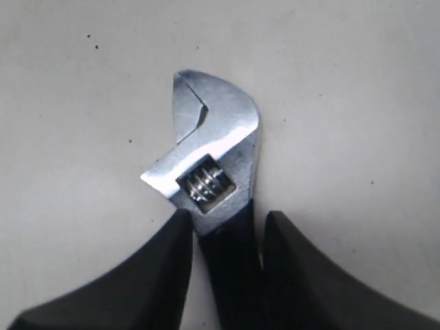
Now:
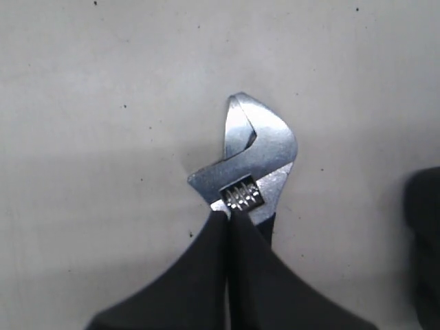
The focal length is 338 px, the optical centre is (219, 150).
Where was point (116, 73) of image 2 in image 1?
[123, 106]
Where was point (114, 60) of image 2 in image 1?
[120, 93]
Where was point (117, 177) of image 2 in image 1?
[129, 219]
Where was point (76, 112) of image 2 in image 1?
[86, 152]
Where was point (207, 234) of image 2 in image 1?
on the gripper
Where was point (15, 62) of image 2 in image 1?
[30, 112]
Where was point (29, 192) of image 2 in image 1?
[41, 245]
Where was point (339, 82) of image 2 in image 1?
[383, 71]
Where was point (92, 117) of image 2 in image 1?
[101, 155]
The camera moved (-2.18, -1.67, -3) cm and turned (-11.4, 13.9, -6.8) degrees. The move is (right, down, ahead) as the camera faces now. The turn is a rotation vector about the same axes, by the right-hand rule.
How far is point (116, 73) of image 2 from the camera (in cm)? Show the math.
In image 1: (123, 106)
Lens distortion: small
Without the rotation = (123, 106) rotated by (11.4, -13.9, 6.8) degrees = (29, 7)
Shift in x = 29 - 116 = -87 px
Pixels from centre = 29 - 219 = -190 px
Depth = (focal length * move right - pixels from centre * move ahead) / shift = (338 * (-2.18) - (-190) * (-3)) / (-87) = (-736.84 - 570) / (-87) = -1306.84 / (-87) = 15.0 cm
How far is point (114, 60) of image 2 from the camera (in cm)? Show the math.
In image 1: (120, 93)
Lens distortion: small
Without the rotation = (120, 93) rotated by (11.4, -13.9, 6.8) degrees = (26, -10)
Shift in x = 26 - 114 = -88 px
Pixels from centre = 26 - 219 = -193 px
Depth = (focal length * move right - pixels from centre * move ahead) / shift = (338 * (-2.18) - (-193) * (-3)) / (-88) = (-736.84 - 579) / (-88) = -1315.84 / (-88) = 15.0 cm
